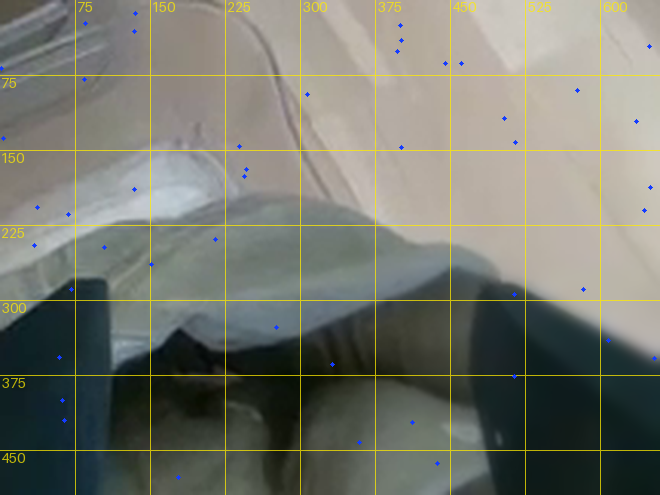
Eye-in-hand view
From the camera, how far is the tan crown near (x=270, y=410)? approximately 23 cm
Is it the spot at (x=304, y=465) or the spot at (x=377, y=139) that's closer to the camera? the spot at (x=304, y=465)
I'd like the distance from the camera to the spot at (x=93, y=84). approximately 43 cm
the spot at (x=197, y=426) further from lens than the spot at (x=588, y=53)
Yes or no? no
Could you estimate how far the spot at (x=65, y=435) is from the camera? approximately 8 cm
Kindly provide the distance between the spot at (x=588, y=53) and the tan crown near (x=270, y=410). approximately 30 cm
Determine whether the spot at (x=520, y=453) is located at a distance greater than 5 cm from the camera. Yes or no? yes
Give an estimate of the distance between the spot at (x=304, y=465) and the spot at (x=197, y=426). approximately 3 cm
